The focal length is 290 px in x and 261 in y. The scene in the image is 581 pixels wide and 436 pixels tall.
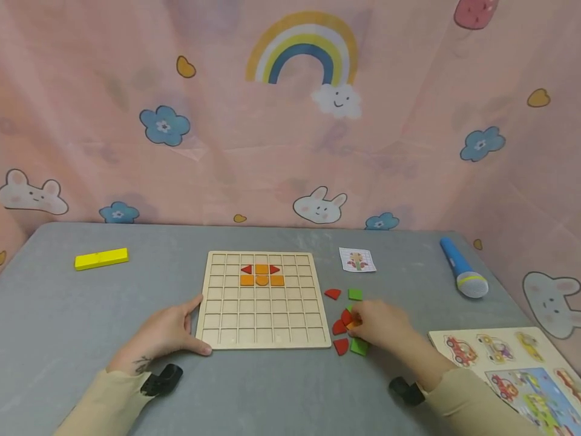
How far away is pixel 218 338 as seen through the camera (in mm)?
475

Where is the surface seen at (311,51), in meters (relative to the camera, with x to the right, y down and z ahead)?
(0.033, -0.293, 0.466)

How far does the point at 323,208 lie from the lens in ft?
2.296

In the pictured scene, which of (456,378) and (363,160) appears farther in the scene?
(363,160)

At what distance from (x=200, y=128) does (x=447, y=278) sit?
0.606 m

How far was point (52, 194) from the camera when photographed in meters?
0.586

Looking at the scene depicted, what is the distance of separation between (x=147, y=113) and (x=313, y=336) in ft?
1.668

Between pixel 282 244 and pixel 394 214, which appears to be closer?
pixel 282 244

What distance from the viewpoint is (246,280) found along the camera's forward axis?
0.570m

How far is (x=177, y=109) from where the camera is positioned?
0.491 m

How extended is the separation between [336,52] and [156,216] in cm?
51.6

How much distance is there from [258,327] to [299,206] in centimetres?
31.4

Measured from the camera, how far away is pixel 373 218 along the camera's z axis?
2.425 feet

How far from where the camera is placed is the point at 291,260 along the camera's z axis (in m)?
0.625

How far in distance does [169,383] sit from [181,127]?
1.479ft

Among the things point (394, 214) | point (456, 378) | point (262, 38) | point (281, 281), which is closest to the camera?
point (456, 378)

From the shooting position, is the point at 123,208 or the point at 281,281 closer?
the point at 281,281

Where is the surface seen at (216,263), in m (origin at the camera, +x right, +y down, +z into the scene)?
(-0.153, 0.104, 0.592)

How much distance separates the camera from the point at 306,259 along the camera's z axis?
636mm

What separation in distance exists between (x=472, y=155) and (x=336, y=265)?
1.238ft

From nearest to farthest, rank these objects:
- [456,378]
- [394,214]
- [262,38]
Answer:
[456,378] → [262,38] → [394,214]

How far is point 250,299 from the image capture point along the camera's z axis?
0.540 meters

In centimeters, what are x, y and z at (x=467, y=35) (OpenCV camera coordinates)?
(27.9, -31.9, 47.7)
